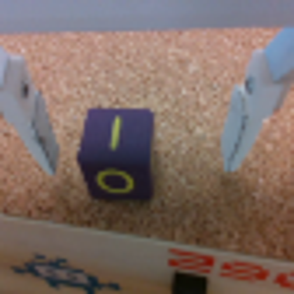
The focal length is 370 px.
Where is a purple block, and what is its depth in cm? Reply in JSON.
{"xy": [117, 152], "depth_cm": 17.6}
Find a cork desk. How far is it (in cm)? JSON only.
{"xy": [183, 71], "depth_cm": 26.1}
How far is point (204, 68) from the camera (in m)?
0.26
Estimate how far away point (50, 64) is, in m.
0.27
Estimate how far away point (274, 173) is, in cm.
20.9
